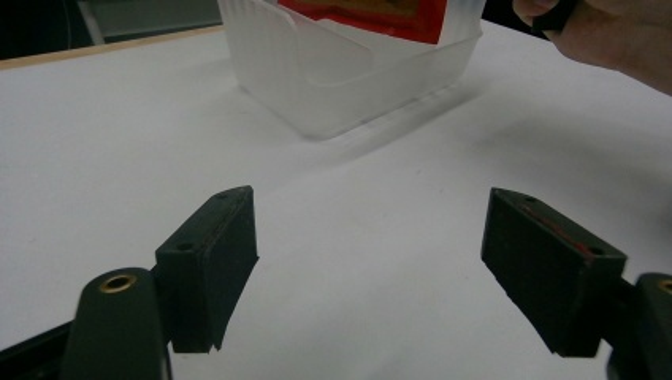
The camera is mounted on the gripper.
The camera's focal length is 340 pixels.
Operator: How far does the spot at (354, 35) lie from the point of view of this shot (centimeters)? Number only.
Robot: 35.2
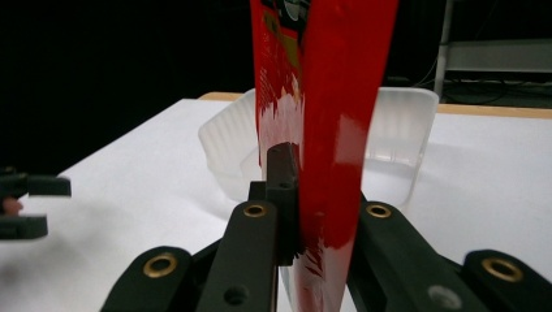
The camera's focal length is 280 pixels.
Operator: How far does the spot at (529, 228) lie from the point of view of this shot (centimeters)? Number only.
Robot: 24.0
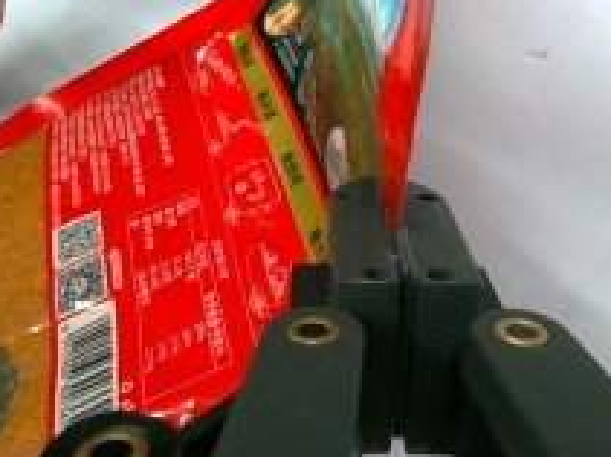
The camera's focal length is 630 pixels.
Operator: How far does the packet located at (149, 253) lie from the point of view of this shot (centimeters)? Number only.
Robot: 16.4
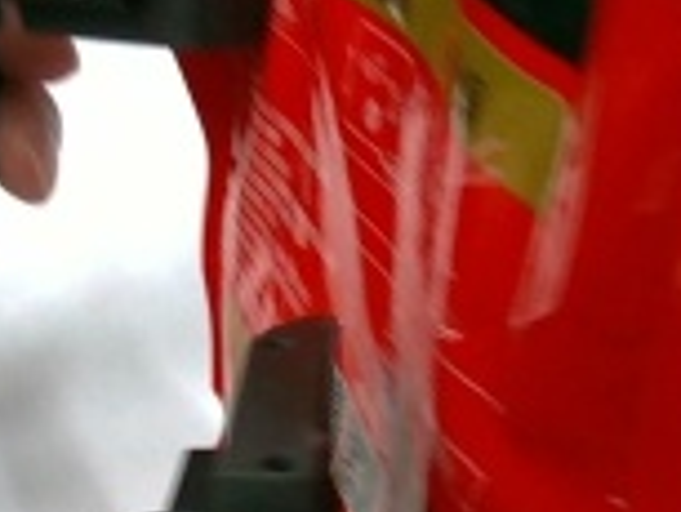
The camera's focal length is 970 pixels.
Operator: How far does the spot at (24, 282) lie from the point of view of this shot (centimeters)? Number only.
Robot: 32.1
